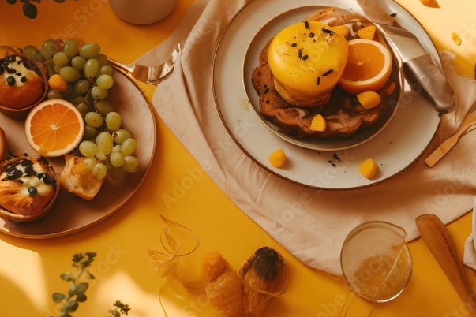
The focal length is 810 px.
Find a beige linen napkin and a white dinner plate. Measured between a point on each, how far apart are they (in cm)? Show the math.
Beige linen napkin: at (303, 204), depth ~ 89.1 cm
White dinner plate: at (303, 158), depth ~ 89.3 cm
Offset in the image plane ~ 5.0 cm
Depth offset = 89.3 - 89.1 = 0.2 cm
Straight-line distance = sqrt(offset in the image plane**2 + depth offset**2) = sqrt(5.0**2 + 0.2**2) = 5.0 cm
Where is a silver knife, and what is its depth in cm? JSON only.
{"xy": [406, 50], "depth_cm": 92.0}
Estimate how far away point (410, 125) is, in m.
0.91
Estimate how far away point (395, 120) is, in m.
0.91
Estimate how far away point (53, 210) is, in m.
0.87
